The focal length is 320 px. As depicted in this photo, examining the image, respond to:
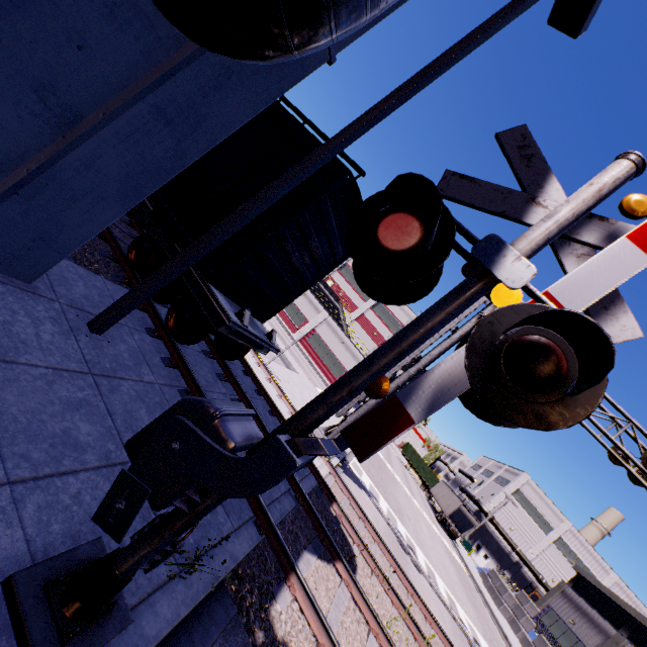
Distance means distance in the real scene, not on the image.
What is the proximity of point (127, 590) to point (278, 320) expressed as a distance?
34.0 metres

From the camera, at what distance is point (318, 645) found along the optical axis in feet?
14.1

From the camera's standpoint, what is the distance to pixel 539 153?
2.71 metres

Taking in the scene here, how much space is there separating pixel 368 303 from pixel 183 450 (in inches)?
1810

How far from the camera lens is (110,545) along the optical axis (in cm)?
281

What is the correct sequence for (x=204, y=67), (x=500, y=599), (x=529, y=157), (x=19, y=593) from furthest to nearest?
(x=500, y=599)
(x=204, y=67)
(x=529, y=157)
(x=19, y=593)

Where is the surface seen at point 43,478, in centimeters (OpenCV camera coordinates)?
(-233, 130, 270)

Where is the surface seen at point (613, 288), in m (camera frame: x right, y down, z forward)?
(1.94, -0.23, 2.17)

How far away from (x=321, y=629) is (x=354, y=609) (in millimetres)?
2022

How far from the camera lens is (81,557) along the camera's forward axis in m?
2.46

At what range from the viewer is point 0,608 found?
1.97m

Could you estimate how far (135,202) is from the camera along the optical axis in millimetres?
4207

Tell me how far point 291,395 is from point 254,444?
11.6m

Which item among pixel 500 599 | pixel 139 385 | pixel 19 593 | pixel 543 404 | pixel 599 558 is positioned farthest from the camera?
pixel 599 558

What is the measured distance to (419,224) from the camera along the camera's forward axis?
2287 mm

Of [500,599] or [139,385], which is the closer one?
[139,385]

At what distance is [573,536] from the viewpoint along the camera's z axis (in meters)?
48.7

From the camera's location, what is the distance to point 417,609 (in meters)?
9.22

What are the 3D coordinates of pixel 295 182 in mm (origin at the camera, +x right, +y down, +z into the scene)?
(-413, -2095, 4805)

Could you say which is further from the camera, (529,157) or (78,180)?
(78,180)

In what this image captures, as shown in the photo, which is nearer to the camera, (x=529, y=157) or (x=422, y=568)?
(x=529, y=157)

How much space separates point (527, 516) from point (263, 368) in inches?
2298

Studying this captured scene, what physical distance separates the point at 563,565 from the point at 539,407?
67.5m
